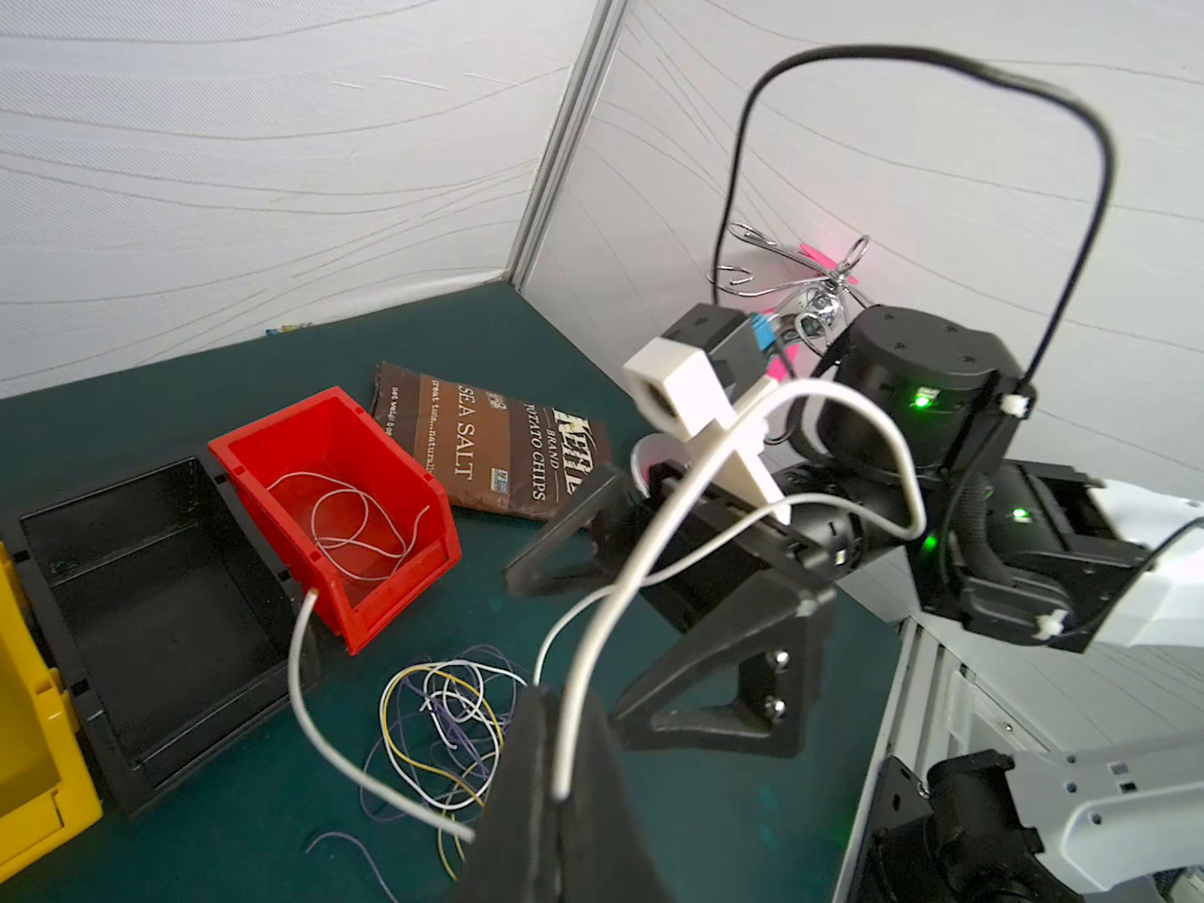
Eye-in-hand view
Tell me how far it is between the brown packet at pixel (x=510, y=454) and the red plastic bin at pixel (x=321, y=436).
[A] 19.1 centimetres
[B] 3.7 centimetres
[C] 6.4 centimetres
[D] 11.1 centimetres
A
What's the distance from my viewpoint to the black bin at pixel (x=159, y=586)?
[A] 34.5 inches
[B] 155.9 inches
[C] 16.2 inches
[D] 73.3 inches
C
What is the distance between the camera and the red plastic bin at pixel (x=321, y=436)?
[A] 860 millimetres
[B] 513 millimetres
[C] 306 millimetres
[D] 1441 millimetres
B
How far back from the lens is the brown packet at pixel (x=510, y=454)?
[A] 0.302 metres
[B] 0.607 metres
B
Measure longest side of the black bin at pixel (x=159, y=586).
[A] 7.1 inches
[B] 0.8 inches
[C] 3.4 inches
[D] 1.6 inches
A
